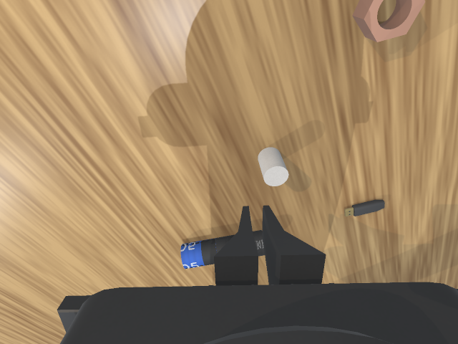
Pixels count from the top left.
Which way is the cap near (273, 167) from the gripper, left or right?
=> Right
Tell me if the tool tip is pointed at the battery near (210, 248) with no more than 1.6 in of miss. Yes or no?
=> No
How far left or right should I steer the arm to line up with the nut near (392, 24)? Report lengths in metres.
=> Right: 0.072 m
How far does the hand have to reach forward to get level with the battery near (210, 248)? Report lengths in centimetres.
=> 7.2 cm
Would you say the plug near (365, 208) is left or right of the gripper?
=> Right
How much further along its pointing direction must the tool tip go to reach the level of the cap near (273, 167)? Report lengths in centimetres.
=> 5.0 cm
